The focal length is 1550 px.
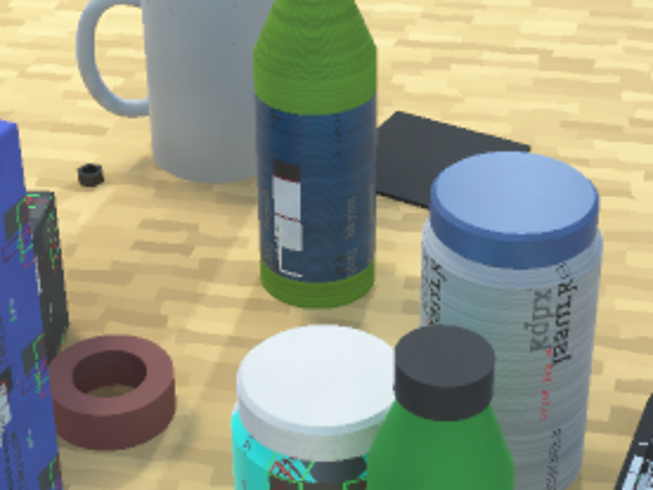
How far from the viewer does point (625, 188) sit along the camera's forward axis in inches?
31.99

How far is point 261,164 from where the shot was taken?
0.699m

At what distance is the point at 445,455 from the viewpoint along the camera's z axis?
0.466 meters

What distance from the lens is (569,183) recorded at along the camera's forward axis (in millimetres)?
572

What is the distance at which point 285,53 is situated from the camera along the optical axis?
0.660 metres

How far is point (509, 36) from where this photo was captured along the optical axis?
96.2 cm

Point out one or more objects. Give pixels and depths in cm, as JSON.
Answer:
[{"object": "jar", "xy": [521, 297], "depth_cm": 55.3}, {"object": "bottle", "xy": [315, 131], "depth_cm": 67.2}]
